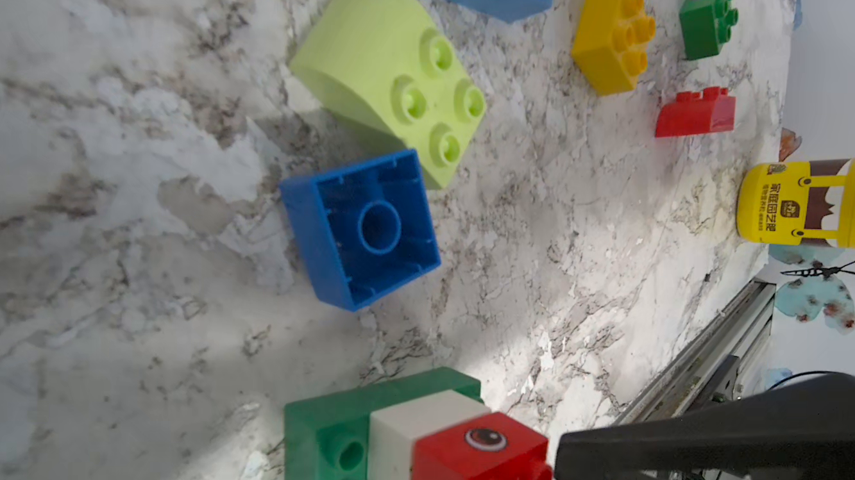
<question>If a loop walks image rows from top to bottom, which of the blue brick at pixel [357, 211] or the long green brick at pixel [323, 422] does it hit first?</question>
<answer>the blue brick</answer>
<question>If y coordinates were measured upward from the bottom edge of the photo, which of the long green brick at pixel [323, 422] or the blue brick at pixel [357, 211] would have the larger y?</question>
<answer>the blue brick</answer>
